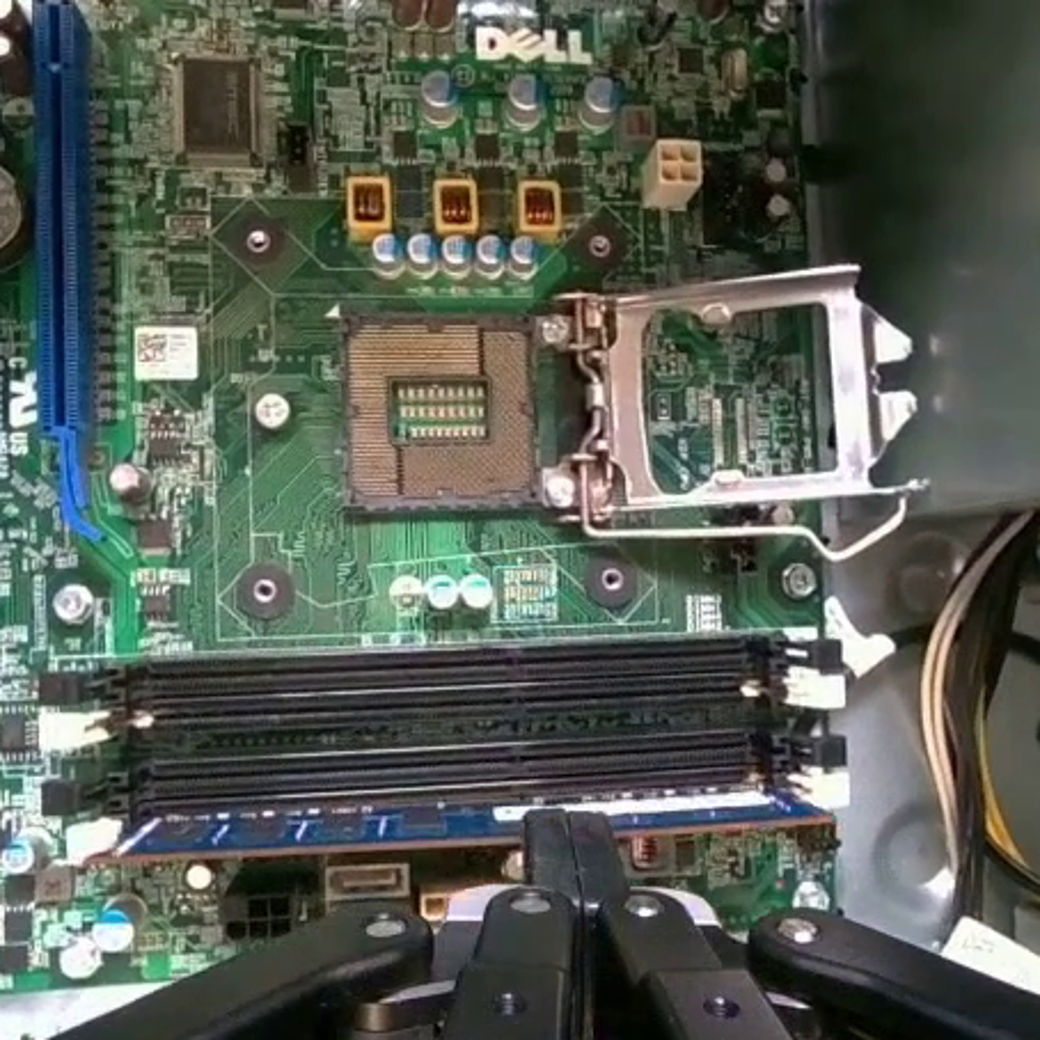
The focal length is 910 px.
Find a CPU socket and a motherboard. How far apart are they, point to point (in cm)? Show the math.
CPU socket: pixel (434, 411), depth ~ 19.6 cm
Motherboard: pixel (273, 502), depth ~ 19.3 cm
Gap in the image plane ~ 3.9 cm
Depth gap = 19.6 - 19.3 = 0.3 cm
Total distance = sqrt(gap in the image plane**2 + depth gap**2) = sqrt(3.9**2 + 0.3**2) = 3.9 cm
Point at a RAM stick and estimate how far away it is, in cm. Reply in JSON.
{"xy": [457, 818], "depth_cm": 18.3}
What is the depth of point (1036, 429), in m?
0.15
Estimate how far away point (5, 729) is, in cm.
18.4
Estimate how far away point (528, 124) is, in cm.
20.1
